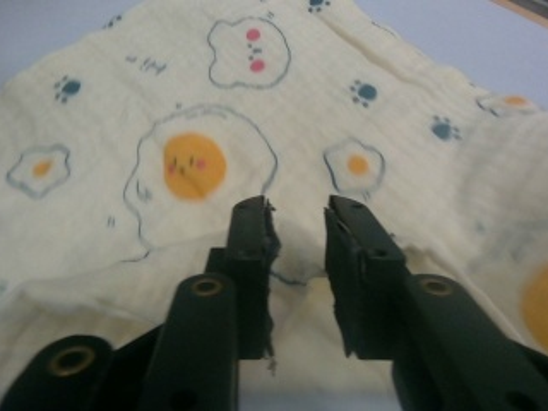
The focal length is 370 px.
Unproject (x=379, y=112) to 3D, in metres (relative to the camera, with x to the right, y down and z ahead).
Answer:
(0.056, -0.050, 0.199)

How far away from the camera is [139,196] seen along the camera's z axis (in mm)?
173

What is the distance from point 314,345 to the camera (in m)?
0.13

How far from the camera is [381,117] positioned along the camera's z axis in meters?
0.20

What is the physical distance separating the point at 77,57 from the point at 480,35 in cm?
24.1

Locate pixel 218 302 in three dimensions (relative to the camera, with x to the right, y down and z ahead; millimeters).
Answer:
(-10, 17, 65)

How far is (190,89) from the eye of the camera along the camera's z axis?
0.669ft

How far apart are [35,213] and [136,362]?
13.9 centimetres

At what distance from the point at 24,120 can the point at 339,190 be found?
6.60 inches

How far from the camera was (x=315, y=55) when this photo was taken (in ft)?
0.71

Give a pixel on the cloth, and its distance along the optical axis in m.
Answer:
(185, 163), 0.181 m

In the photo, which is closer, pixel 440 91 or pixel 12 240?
pixel 12 240

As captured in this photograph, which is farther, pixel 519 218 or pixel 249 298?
pixel 519 218

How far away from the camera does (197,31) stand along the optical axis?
226 millimetres

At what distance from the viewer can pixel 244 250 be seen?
0.259 ft

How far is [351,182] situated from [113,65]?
15.0 centimetres

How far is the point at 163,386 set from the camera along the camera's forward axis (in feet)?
0.16

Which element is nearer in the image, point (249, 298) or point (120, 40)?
point (249, 298)
